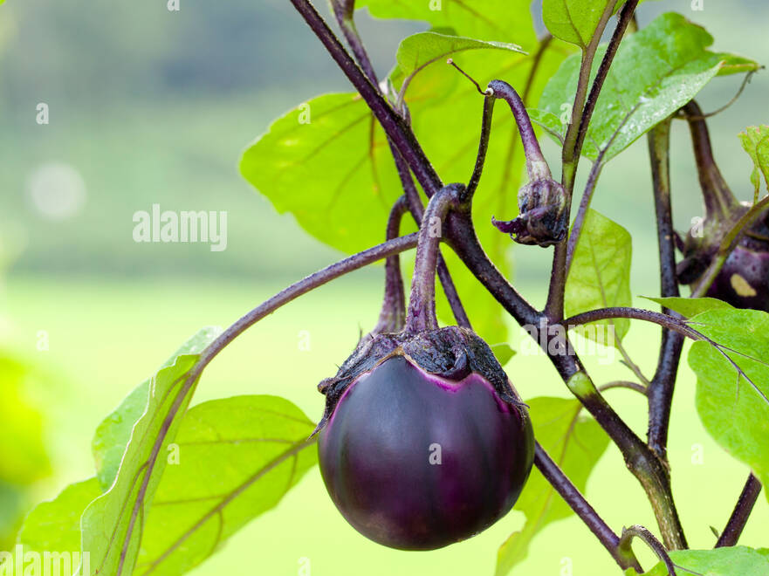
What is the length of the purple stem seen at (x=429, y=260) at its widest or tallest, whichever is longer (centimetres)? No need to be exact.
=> 7
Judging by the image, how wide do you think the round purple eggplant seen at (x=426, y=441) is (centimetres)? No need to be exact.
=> 10
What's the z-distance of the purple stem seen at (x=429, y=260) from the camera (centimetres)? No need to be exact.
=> 71
